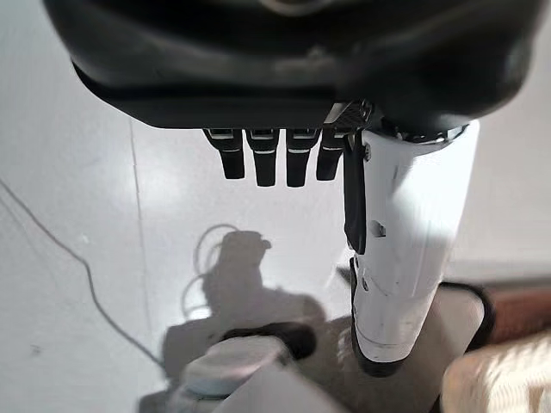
Q: Find which of the spot at [183, 165] and the spot at [210, 345] lies farther from the camera.
A: spot at [183, 165]
Q: Say the depth of the spot at [85, 361]. I need it in millimeters.
A: 495
Q: Could you check which is nearer to the camera, the spot at [485, 131] or the spot at [42, 78]?
A: spot at [42, 78]
Q: At what distance from the camera does the spot at [108, 345] appear? I need it in millimeters.
A: 508
Q: What's the distance from my viewpoint to the spot at [54, 323]? I need it in millimeters.
A: 505
